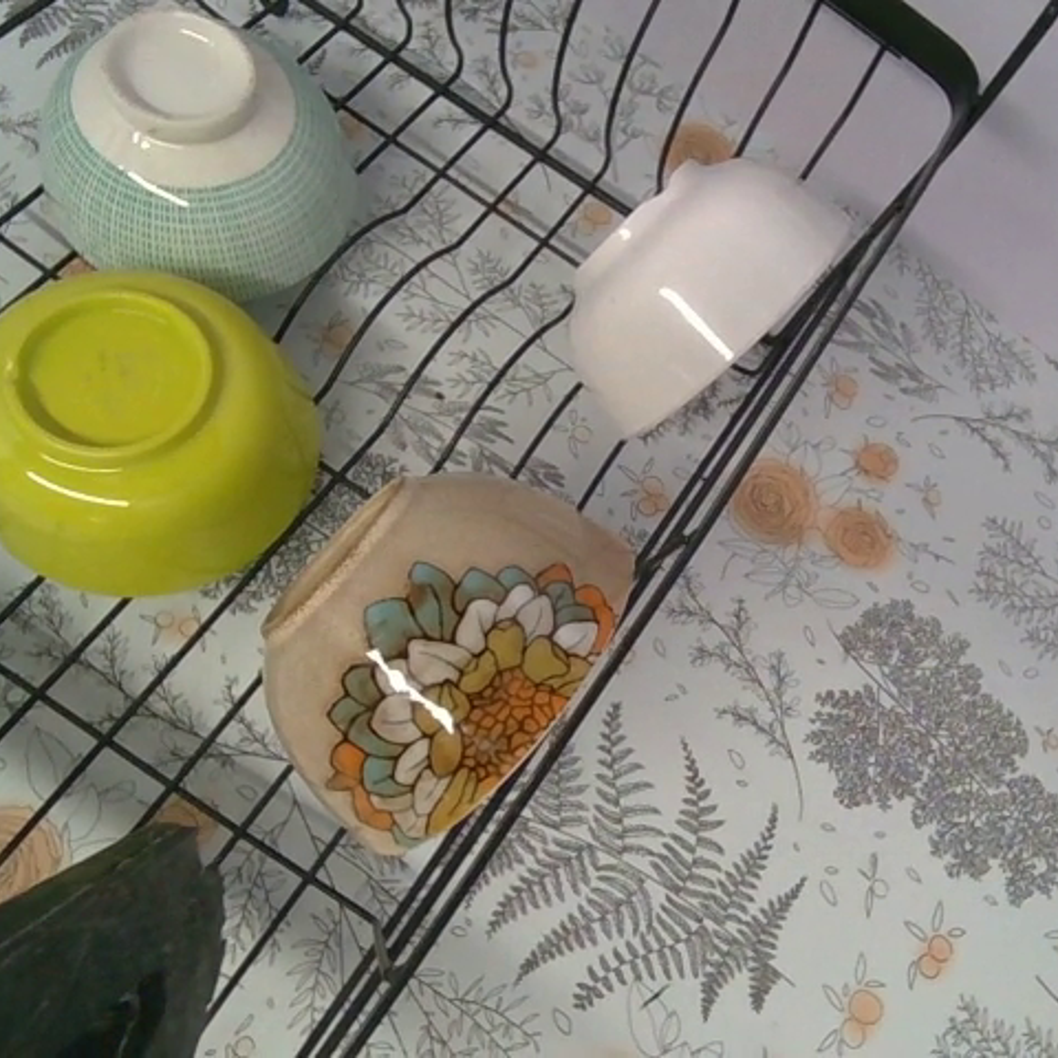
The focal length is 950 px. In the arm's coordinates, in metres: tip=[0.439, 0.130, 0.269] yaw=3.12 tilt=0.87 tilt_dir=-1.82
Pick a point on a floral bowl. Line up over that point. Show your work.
Floral bowl: at (452, 662)
Going straight down, the gripper lands at: (489, 916)
Error right in the picture ≈ -0.022 m
Error up in the picture ≈ 0.055 m
Picture right, in the arm's axes = (cos(yaw), sin(yaw)) = (cos(3.12), sin(3.12)) = (-1.000, 0.022)
Picture up, in the arm's axes = (-sin(yaw), cos(yaw)) = (-0.022, -1.000)
Move = error right × picture right + error up × picture up = -0.022 × (-1.000, 0.022) + 0.055 × (-0.022, -1.000) = (0.021, -0.055) m
Target = tip + move = (0.439, 0.130) + (0.021, -0.055) = (0.460, 0.075) m
Length of the move = √(0.021² + (-0.055)²) = 0.059 m
Lined up before moving (within 0.02 m)? 0.059 ≥ 0.02, so no
